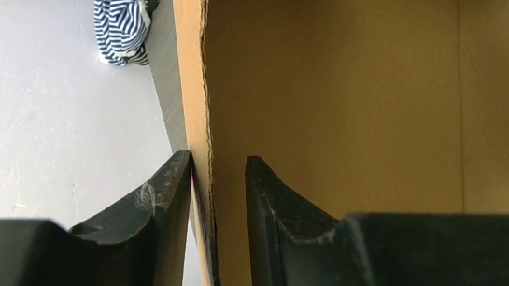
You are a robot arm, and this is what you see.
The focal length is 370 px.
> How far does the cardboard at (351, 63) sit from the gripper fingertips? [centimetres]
~8.1 centimeters
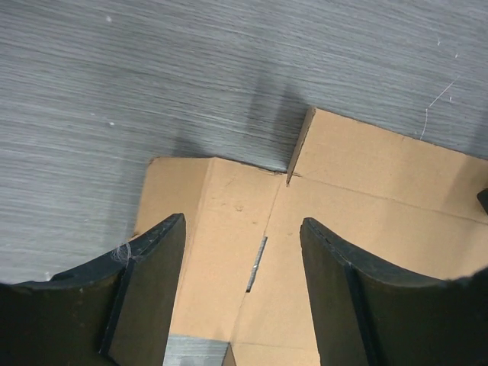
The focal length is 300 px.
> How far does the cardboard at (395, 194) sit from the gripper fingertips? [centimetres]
~19.5 centimeters
